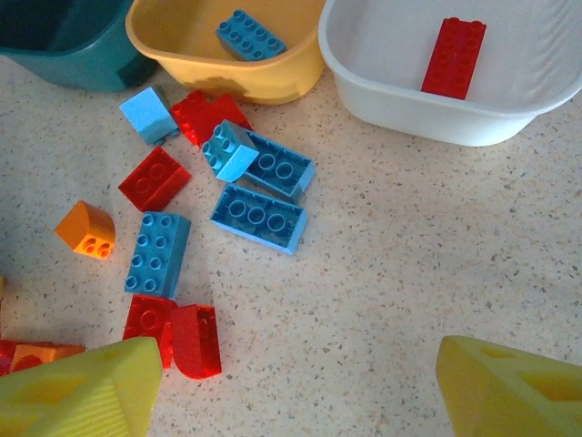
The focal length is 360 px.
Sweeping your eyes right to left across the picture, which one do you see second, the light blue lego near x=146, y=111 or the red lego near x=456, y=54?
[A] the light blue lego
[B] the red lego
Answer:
A
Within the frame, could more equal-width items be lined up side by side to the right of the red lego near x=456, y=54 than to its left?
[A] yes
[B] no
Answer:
B
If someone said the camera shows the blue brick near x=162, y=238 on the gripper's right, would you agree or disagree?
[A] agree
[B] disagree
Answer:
B
